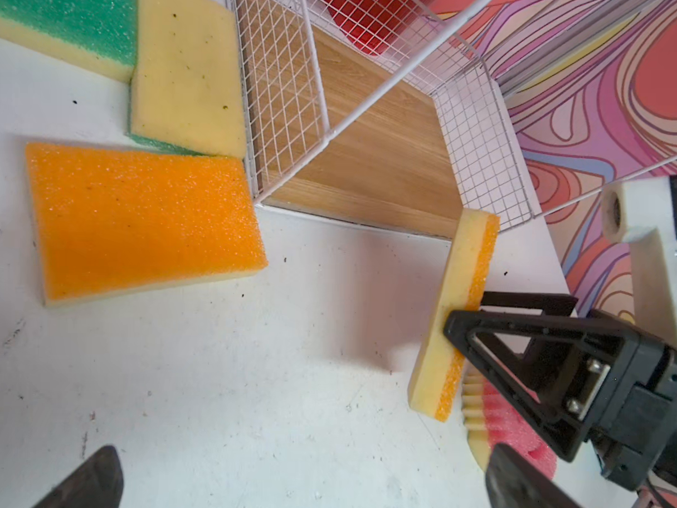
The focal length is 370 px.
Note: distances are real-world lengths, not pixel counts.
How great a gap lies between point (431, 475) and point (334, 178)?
0.773 ft

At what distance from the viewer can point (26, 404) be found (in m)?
0.14

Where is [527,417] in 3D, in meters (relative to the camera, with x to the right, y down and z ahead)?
(0.096, 0.079, 0.202)

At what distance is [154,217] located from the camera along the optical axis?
0.19 meters

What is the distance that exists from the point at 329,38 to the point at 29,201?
12.20 inches

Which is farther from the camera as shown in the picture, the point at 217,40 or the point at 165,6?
the point at 217,40

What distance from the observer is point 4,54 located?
17.8cm

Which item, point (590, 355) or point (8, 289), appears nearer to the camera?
point (8, 289)

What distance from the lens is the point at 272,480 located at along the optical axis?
21.1 centimetres

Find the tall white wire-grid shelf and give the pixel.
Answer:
[373, 159]

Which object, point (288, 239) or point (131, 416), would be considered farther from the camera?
point (288, 239)

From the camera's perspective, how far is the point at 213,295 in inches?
8.66

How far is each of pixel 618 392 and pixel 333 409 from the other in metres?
0.15

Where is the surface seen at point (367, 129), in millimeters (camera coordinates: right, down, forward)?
(26, -114, 373)

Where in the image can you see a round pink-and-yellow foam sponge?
(512, 436)

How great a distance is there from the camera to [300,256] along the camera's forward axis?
27.7 cm

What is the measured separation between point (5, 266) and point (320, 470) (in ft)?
0.66

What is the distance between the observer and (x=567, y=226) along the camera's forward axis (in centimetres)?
74.6

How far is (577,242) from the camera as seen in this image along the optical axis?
73.1 cm
